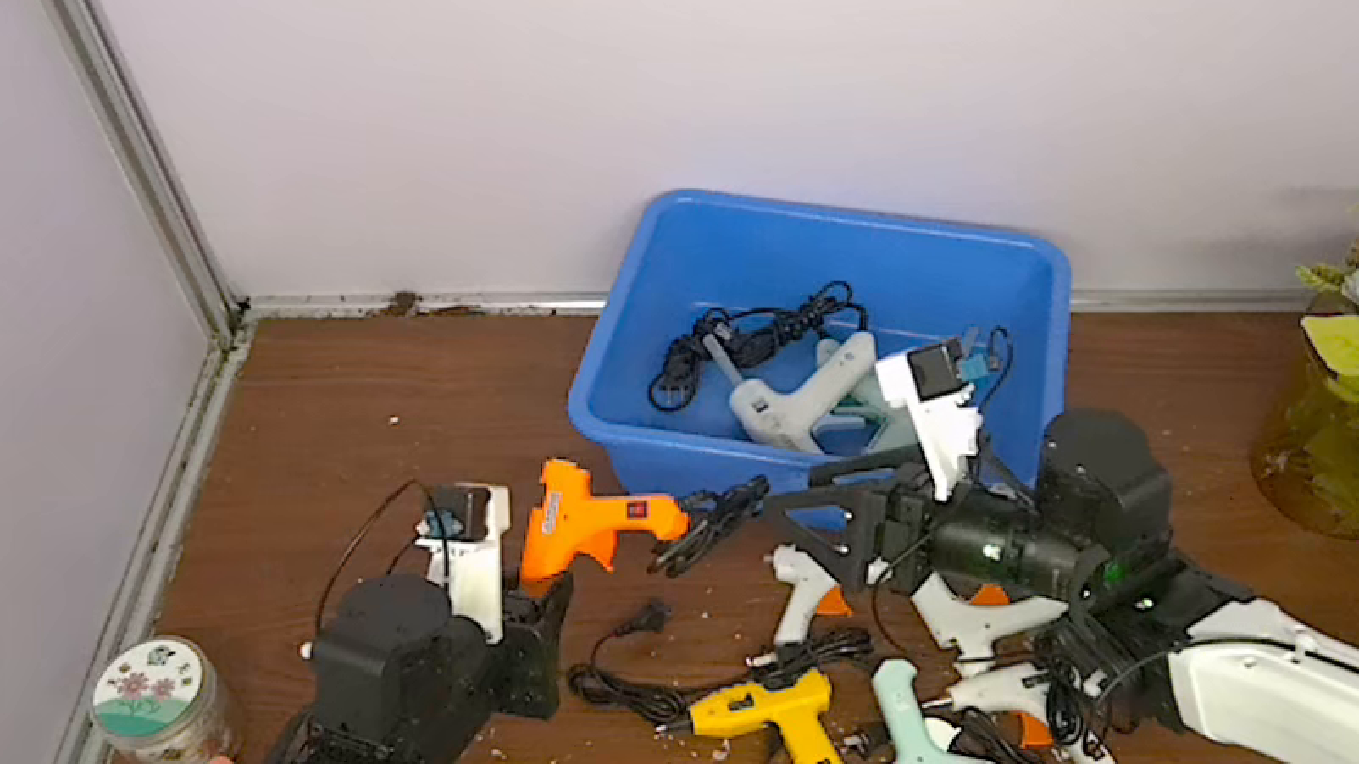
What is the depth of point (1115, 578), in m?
0.671
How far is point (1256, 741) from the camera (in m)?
0.599
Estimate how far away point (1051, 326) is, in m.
1.056
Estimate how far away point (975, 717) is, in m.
0.935
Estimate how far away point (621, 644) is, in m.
0.986
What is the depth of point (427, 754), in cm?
65.0
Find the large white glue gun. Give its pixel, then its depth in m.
(793, 417), 1.110 m
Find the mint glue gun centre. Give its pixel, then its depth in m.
(914, 746), 0.913 m
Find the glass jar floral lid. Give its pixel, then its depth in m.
(160, 700), 0.881 m
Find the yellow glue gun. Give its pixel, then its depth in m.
(797, 703), 0.941 m
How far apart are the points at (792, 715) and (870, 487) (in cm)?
30.2
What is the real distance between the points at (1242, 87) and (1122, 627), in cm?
62.4
